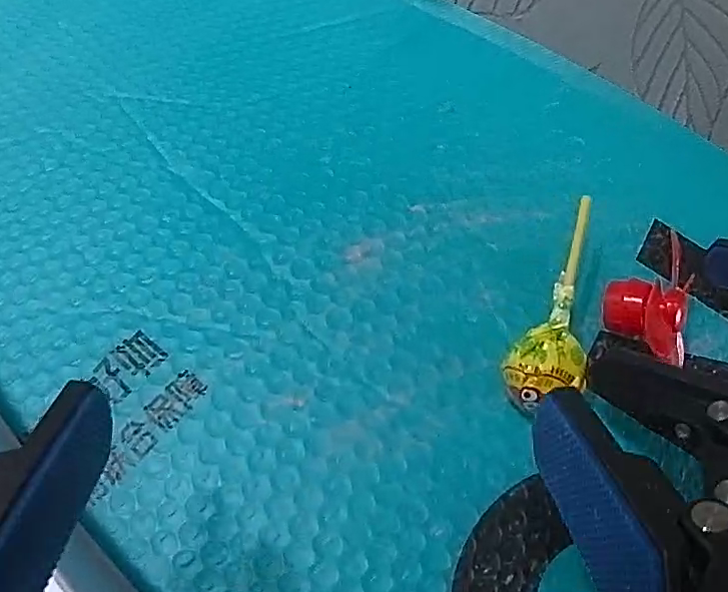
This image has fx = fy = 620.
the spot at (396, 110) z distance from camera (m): 0.255
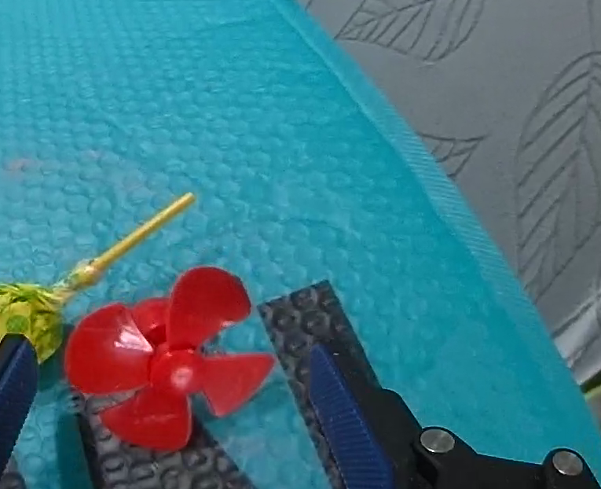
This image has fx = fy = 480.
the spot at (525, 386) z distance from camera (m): 0.138
